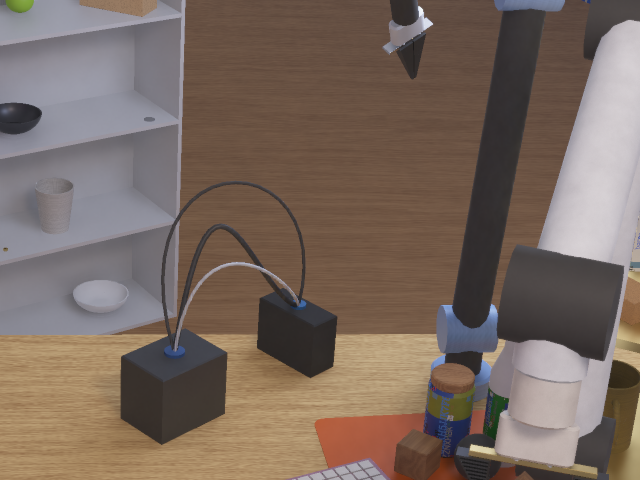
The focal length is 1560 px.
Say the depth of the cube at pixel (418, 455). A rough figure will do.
2.1 metres or so.
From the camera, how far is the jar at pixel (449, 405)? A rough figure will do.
The depth is 2.2 metres.
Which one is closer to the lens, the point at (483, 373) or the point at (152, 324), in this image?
The point at (483, 373), I think.
